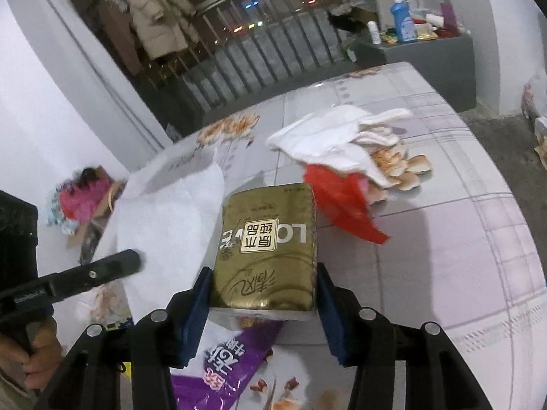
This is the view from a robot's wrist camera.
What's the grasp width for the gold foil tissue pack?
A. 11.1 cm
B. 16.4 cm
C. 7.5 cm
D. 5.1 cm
D. 5.1 cm

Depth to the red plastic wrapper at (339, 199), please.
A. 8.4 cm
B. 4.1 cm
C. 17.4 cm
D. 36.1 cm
C. 17.4 cm

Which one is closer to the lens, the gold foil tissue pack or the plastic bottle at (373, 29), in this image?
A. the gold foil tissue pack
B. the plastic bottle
A. the gold foil tissue pack

